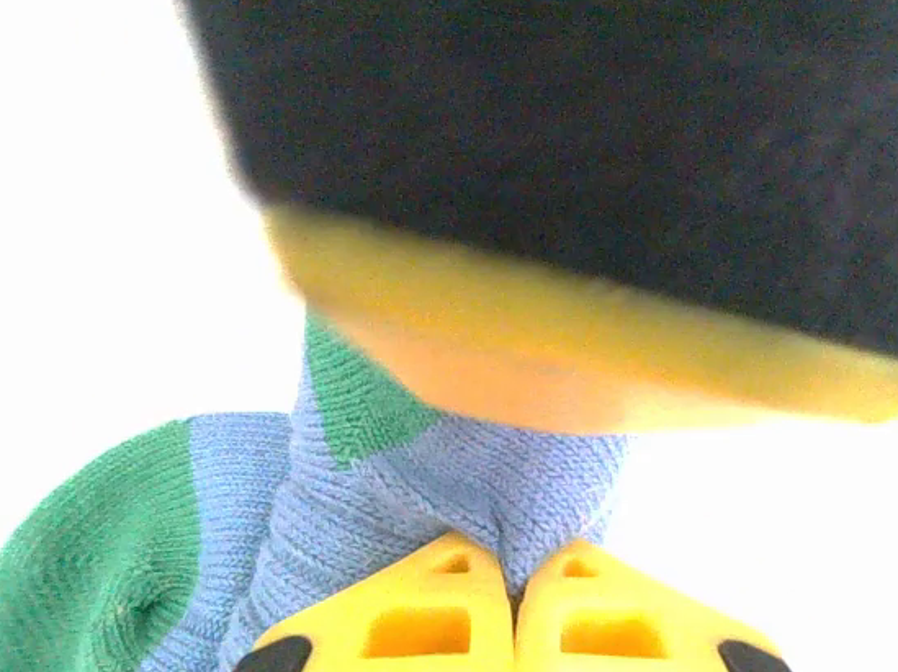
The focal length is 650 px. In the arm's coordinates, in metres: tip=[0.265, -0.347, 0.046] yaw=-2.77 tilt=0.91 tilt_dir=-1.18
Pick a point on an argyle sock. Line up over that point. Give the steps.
Argyle sock: at (213, 527)
Going straight down, the gripper lands at: (514, 572)
Gap right in the picture ≈ -0.054 m
Gap up in the picture ≈ 0.008 m
Picture right, in the arm's axes = (cos(yaw), sin(yaw)) = (cos(-2.77), sin(-2.77)) = (-0.932, -0.363)
Picture up, in the arm's axes = (-sin(yaw), cos(yaw)) = (0.363, -0.932)
Move = gap right × picture right + gap up × picture up = -0.054 × (-0.932, -0.363) + 0.008 × (0.363, -0.932) = (0.053, 0.012) m
Target = tip + move = (0.265, -0.347) + (0.053, 0.012) = (0.318, -0.335) m
Distance to move = √(0.053² + 0.012²) = 0.054 m
Already lined up (within 0.02 m)? 0.054 ≥ 0.02, so no
